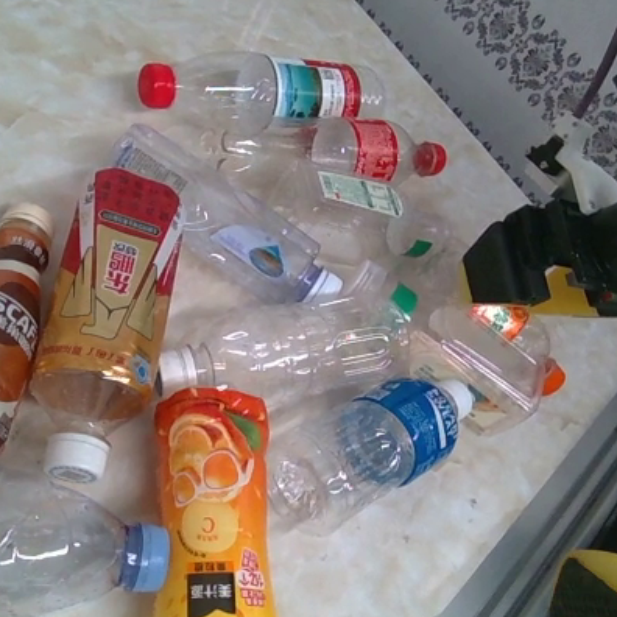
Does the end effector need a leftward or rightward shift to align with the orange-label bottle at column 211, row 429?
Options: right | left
left

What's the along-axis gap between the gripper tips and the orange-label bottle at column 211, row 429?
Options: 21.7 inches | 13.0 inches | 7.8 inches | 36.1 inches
7.8 inches

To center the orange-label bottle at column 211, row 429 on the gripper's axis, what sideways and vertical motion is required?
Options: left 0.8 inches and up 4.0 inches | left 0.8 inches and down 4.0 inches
left 0.8 inches and down 4.0 inches

